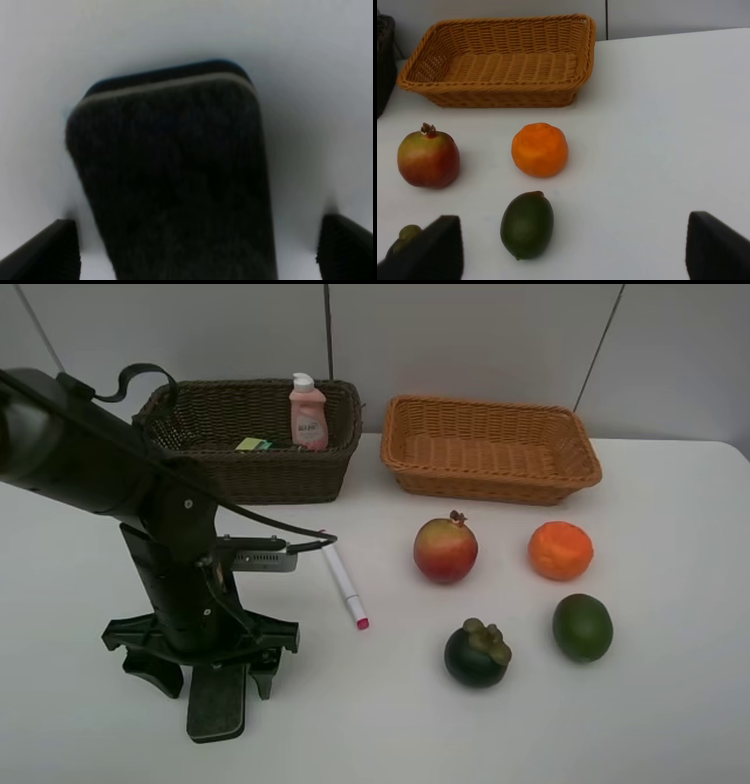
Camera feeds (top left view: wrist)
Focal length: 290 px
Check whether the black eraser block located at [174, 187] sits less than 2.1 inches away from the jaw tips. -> yep
